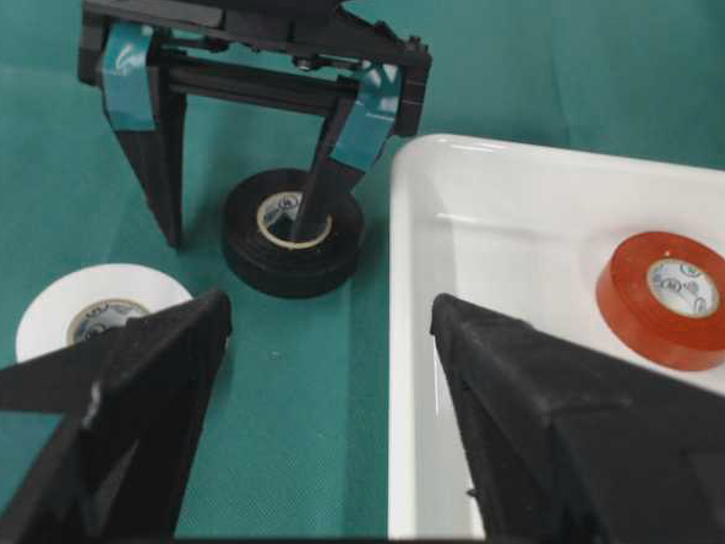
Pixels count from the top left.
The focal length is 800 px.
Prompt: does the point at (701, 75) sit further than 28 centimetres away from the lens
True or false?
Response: true

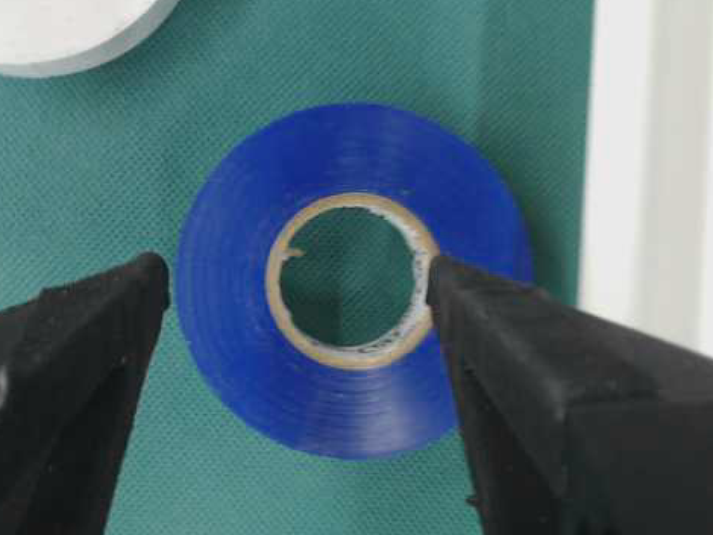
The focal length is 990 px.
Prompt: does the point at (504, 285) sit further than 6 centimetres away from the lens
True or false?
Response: true

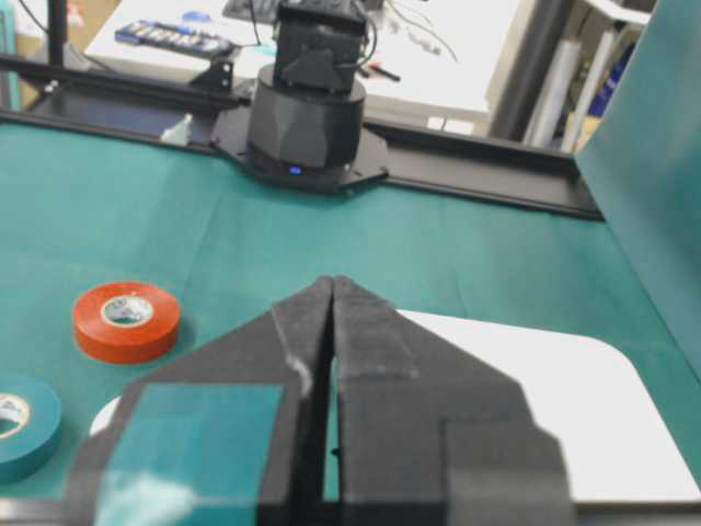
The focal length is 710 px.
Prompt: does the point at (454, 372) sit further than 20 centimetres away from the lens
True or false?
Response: false

